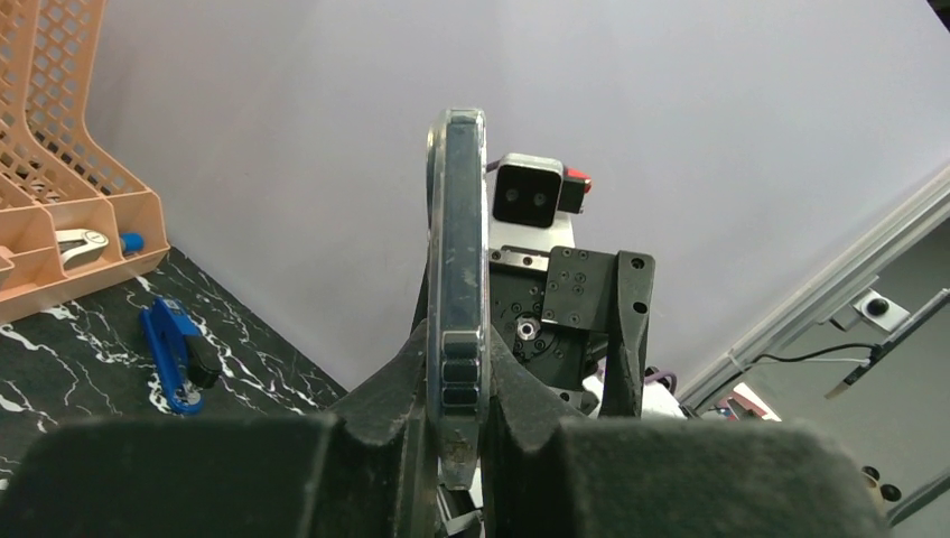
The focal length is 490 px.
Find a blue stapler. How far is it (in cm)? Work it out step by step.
Location: (183, 352)
Edge pixels: (154, 362), (209, 344)
Apparent size = sqrt((209 - 154)**2 + (362 - 344)**2) = 58 px
True size ~ 6.8 cm
Depth = focal length * true size / apparent size = 490 * 6.8 / 58 = 57.4 cm
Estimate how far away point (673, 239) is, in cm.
70.8
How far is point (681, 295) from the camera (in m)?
0.727
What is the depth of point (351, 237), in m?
0.744
